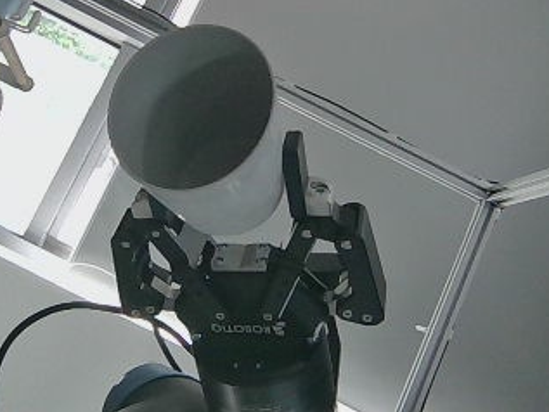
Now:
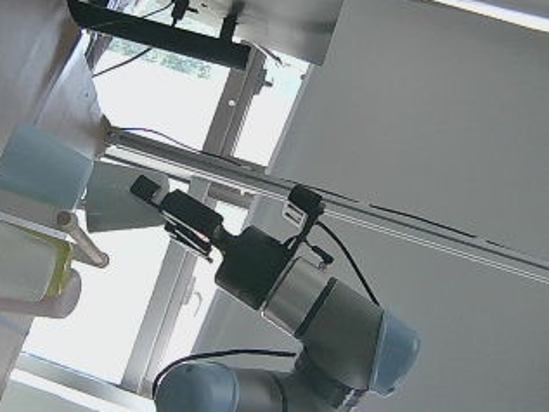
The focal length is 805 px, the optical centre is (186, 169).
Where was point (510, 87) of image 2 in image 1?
[447, 4]
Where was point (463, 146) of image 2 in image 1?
[392, 54]
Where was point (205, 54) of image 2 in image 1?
out of view
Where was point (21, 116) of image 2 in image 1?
out of view
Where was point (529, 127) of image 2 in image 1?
[457, 46]
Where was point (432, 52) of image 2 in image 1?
out of view
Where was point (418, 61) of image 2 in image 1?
out of view
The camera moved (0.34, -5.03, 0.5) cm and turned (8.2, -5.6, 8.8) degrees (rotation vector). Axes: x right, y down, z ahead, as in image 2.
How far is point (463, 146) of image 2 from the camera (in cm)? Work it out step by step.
In image 1: (392, 54)
Lens distortion: small
Without the rotation = (392, 54) rotated by (-8.2, 5.6, -8.8) degrees = (463, 131)
Disparity in y = 131 − 146 = -15 px
Pixels from centre = 131 − 169 = -38 px
Depth = (focal length × move down − pixels from centre × move ahead) / disparity = (805 × (-5.03) − (-38) × 0.5) / (-15) = (-4049.15 − (-19)) / (-15) = -4030.15 / (-15) = 268.7 cm
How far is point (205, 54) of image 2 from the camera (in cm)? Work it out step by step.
In image 1: out of view, so can't triangulate
Estimated depth ≈ 125.3 cm
